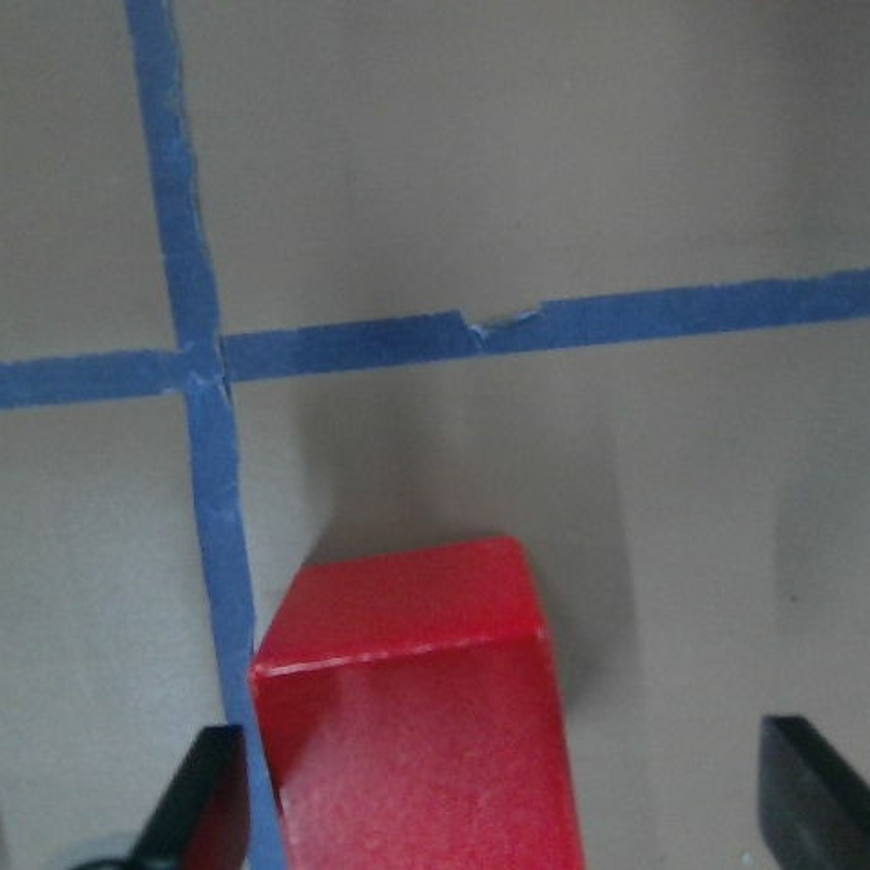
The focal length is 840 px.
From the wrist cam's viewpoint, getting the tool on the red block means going up.
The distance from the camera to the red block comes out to 13cm.
